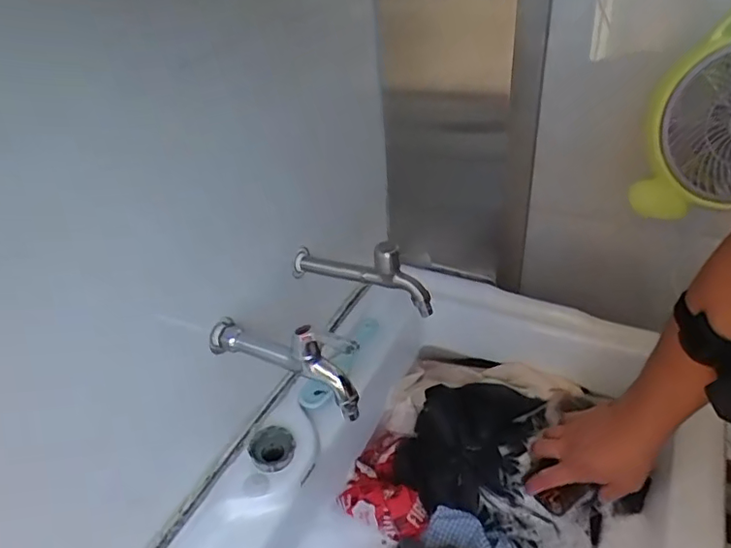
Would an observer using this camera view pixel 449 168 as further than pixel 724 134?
Yes

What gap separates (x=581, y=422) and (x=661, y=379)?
130 mm

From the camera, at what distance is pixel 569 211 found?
40.15 inches

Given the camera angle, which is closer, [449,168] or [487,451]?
[487,451]

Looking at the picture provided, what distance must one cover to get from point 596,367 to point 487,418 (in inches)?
7.33

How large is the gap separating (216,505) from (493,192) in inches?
28.61

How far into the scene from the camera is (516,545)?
2.077 ft

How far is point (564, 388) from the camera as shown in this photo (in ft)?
2.671

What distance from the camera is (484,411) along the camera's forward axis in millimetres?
774

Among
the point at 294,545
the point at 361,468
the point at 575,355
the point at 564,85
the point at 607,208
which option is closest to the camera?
the point at 294,545

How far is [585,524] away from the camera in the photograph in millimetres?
646

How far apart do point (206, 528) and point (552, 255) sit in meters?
0.767

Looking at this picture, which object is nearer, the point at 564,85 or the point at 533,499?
the point at 533,499

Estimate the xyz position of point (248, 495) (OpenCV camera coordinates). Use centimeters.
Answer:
(-12.8, 24.2, 59.4)

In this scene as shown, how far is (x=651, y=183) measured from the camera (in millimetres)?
694

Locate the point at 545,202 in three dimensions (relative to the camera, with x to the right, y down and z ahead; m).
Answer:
(0.333, -0.132, 1.005)

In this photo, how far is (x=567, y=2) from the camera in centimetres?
82.9

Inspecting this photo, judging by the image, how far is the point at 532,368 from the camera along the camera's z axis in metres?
0.847

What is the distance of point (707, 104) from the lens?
656mm

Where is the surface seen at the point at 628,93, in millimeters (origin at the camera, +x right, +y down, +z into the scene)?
(463, -318, 955)

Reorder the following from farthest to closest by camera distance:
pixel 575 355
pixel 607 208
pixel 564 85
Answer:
pixel 607 208 > pixel 564 85 > pixel 575 355

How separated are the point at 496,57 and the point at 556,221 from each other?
0.708m

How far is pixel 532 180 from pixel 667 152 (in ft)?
1.010
